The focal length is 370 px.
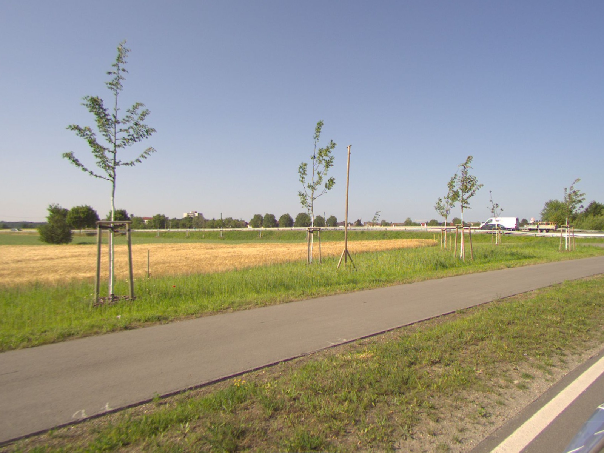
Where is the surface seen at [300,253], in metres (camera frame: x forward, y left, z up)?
(22.63, 0.07, -1.56)

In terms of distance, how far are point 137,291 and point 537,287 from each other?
10.3 meters

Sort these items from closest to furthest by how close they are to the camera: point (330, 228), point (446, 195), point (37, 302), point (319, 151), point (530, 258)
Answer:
point (37, 302)
point (319, 151)
point (530, 258)
point (446, 195)
point (330, 228)

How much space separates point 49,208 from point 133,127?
64229 mm

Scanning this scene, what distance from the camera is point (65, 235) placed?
2437 inches

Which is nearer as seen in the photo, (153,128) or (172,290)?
(153,128)

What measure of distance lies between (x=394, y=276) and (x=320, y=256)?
1072 centimetres

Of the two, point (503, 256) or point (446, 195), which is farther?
point (446, 195)

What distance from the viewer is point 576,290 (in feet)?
27.3

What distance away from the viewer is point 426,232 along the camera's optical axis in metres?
57.2

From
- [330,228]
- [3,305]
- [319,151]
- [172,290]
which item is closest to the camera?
[3,305]

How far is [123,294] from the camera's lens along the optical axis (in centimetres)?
977

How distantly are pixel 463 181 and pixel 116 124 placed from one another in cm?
1516

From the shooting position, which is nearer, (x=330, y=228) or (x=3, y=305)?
(x=3, y=305)

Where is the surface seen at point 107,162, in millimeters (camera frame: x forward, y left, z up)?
(8180, 4198, 1323)

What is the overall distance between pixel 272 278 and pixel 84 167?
5542 millimetres

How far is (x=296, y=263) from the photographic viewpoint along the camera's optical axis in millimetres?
17449

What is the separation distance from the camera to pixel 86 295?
9.15 metres

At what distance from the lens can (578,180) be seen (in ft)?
81.8

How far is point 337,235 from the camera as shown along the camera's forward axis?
69.8 meters

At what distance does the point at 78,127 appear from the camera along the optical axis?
8202mm

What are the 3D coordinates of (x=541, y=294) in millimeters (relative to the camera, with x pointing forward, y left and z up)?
(8287, -5362, -1464)

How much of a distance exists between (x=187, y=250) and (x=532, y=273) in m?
25.4
